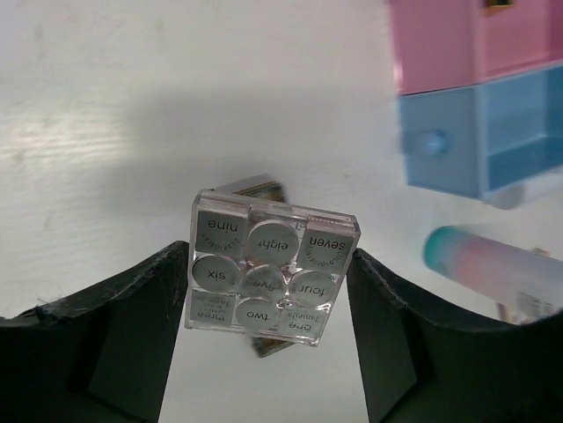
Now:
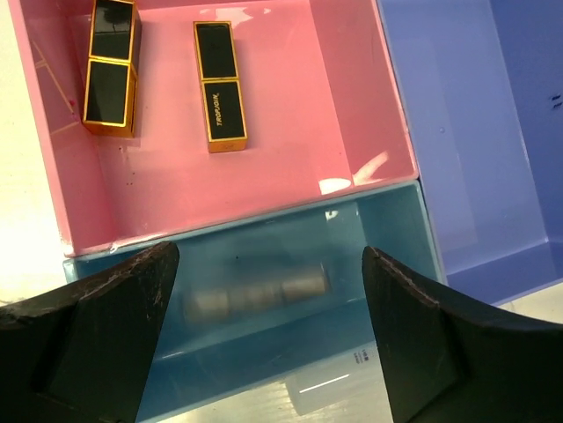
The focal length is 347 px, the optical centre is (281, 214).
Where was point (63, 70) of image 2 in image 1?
out of view
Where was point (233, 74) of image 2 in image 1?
out of view
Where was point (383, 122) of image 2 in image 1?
out of view
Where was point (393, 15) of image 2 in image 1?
out of view
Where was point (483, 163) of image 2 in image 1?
out of view
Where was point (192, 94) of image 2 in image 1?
out of view
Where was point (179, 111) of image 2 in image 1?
out of view
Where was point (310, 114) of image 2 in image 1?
out of view
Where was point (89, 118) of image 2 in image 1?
out of view
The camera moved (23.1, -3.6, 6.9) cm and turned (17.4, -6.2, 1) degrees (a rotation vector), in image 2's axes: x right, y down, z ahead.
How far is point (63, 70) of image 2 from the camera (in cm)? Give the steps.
Match in image 1: out of view, so can't triangulate
Estimated depth: about 17.2 cm
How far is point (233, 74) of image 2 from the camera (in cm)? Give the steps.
Match in image 1: out of view, so can't triangulate
Estimated depth: about 20.4 cm
